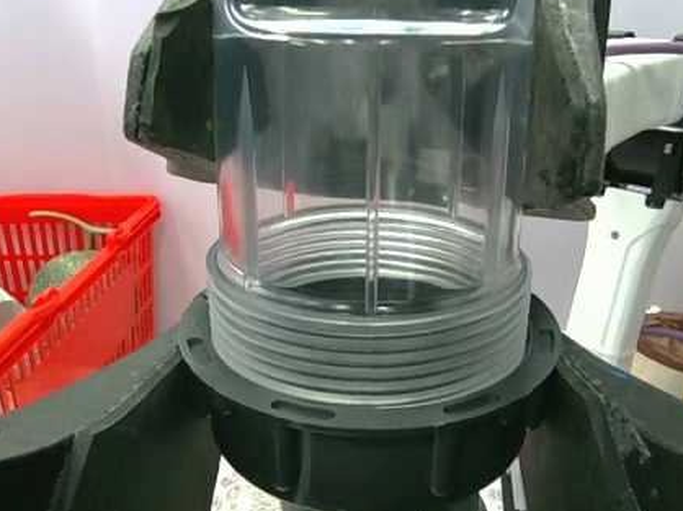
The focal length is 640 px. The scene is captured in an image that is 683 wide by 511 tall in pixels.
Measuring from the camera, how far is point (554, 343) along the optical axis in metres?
0.112

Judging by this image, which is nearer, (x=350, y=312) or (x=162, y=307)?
(x=350, y=312)

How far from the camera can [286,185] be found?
93 mm

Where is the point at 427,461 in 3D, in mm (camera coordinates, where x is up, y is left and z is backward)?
(-30, -13, -94)

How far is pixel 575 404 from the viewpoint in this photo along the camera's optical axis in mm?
94

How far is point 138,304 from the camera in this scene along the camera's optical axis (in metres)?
0.793

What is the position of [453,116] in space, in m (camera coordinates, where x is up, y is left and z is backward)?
(0.019, -0.016, -0.088)

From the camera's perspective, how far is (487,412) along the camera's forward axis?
94 millimetres

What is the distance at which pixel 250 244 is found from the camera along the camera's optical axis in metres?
0.098

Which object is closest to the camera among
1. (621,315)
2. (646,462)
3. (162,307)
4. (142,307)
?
(646,462)

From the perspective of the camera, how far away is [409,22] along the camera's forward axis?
8.3 cm

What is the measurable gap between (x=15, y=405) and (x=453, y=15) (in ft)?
1.770

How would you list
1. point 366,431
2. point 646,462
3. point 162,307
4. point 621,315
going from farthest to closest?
point 162,307, point 621,315, point 366,431, point 646,462

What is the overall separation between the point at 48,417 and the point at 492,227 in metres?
0.067

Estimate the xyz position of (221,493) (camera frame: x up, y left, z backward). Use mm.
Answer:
(-244, 122, -667)

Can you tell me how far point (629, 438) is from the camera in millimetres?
76

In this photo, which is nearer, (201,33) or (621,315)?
(201,33)

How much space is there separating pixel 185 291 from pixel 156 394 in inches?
31.68

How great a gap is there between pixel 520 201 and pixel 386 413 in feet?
0.126

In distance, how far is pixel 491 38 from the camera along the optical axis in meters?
0.086

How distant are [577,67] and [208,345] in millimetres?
74

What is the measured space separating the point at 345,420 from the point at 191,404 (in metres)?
0.035

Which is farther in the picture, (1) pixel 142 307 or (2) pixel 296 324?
(1) pixel 142 307
